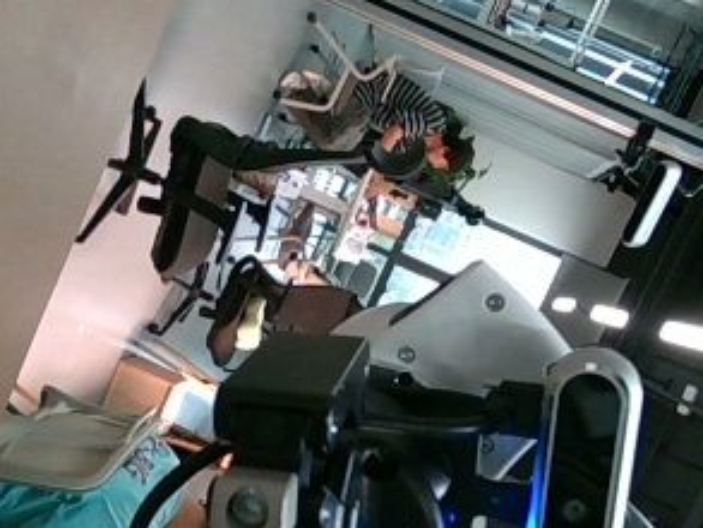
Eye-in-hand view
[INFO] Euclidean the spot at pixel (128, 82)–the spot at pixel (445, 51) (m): 0.44
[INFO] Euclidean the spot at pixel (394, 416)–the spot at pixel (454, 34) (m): 1.00
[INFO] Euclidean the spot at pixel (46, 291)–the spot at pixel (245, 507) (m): 1.14
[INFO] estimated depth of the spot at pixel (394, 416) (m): 0.35
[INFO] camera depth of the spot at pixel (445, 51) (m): 1.28
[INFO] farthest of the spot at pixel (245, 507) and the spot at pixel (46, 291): spot at pixel (46, 291)
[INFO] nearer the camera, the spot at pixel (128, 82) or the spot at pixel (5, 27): spot at pixel (5, 27)
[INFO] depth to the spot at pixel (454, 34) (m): 1.29
